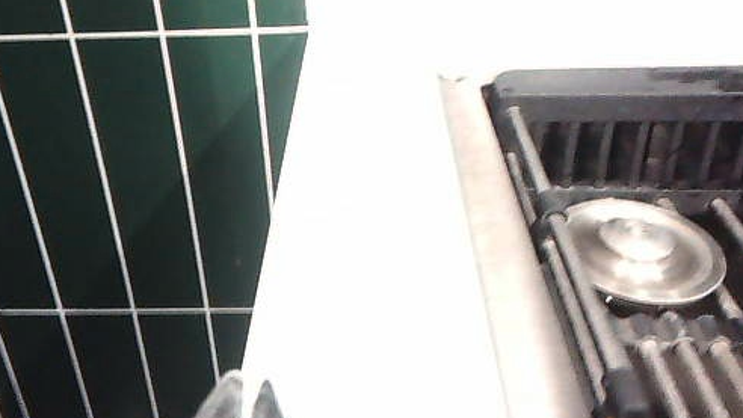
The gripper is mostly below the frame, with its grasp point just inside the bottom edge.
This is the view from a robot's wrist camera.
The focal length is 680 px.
What's the fingertip-to-target distance if the target is the dark rack bars? Tell me briefly. Answer: roughly 28.4 centimeters
What's the fingertip-to-target distance if the target is the round silver drain cover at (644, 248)? Tell me briefly. Answer: roughly 32.2 centimeters
